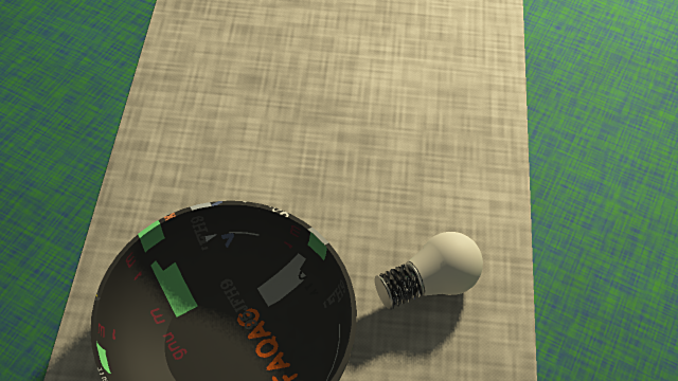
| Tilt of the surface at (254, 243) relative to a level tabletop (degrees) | 45 degrees |
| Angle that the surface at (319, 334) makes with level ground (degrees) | 35 degrees |
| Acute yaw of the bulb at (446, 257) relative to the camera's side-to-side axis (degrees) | 26 degrees |
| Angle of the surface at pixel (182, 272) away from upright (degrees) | 56 degrees |
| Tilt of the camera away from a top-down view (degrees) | 33 degrees |
